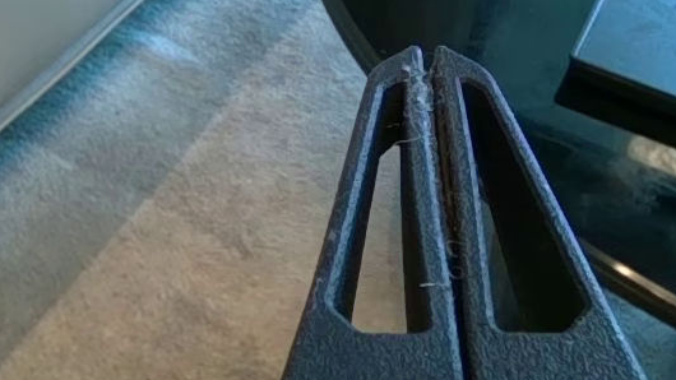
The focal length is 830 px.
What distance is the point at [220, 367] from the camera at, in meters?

0.865 meters

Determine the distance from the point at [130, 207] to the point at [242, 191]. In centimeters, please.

13.2 centimeters

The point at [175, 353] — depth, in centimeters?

87.4 centimeters

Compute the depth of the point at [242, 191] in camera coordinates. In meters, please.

1.008 meters

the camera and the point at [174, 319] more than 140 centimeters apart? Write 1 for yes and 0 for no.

0

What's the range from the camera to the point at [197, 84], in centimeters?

111.7 centimeters

